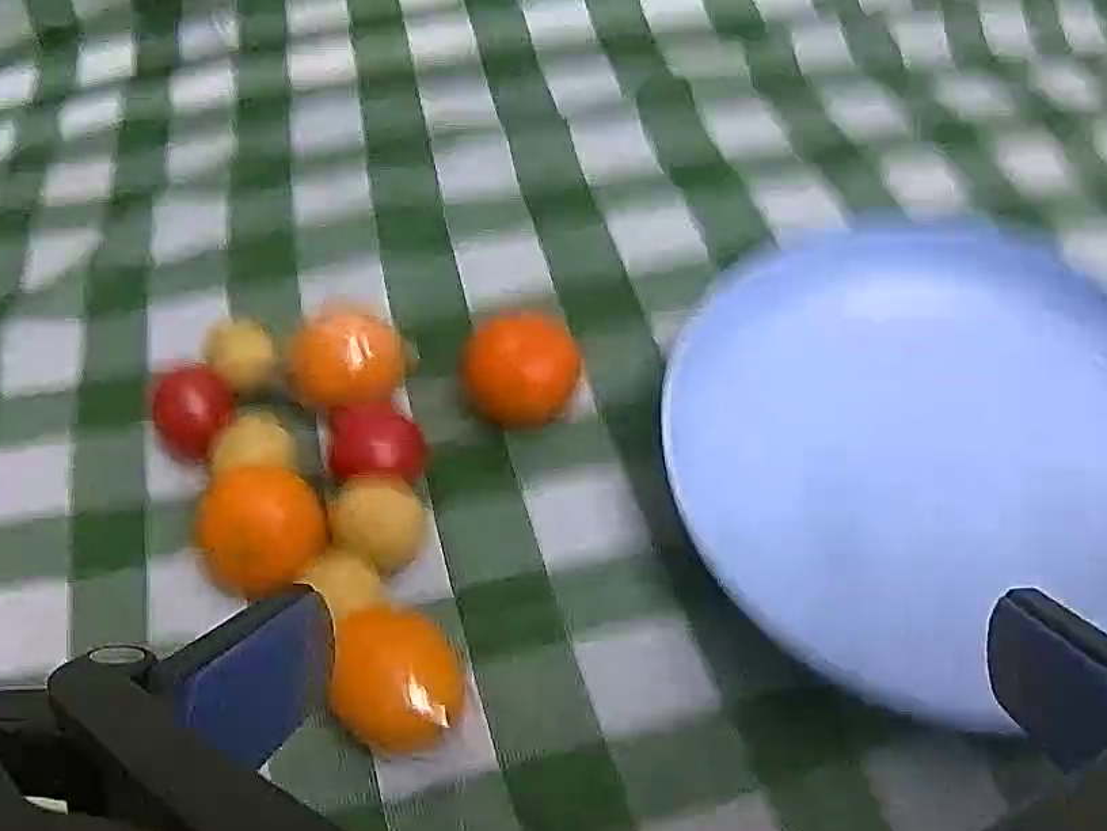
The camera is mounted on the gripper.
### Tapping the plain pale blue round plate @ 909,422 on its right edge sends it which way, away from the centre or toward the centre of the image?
Toward the centre.

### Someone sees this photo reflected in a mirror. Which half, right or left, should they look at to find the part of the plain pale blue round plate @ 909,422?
Left.

